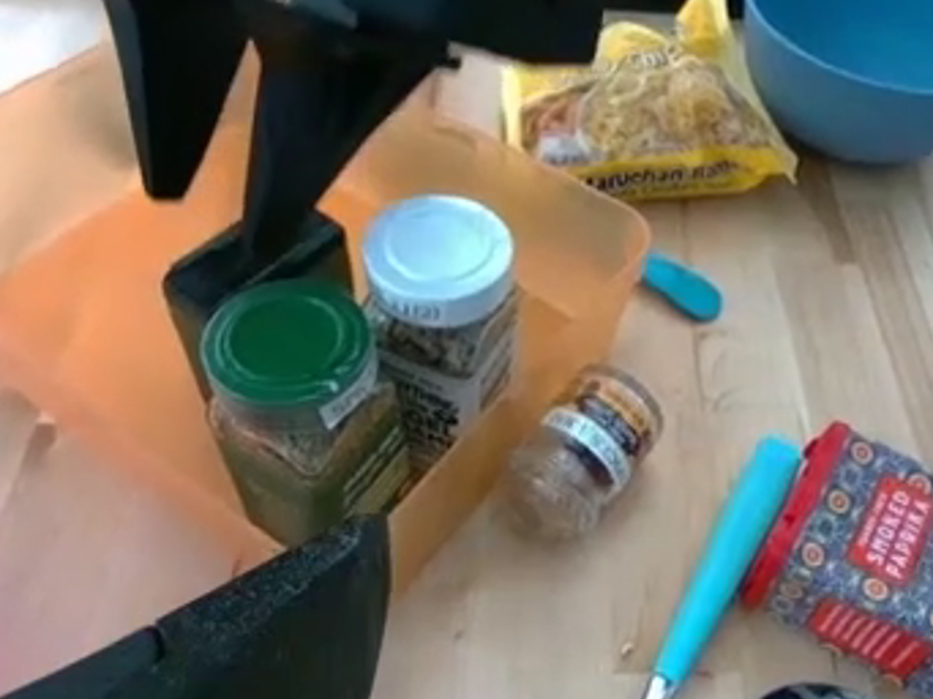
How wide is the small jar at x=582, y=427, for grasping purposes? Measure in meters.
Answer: Around 0.038 meters across.
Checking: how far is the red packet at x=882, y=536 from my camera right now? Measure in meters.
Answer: The red packet at x=882, y=536 sits about 0.294 meters away.
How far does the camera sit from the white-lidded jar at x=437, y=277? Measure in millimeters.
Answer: 256 millimeters.
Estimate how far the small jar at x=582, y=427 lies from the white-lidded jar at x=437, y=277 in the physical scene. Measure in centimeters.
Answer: Around 8.4 centimeters.
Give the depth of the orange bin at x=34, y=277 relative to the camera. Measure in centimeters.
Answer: It's 38.1 centimeters away.
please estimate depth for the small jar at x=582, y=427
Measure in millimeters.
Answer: About 313 millimeters from the camera.
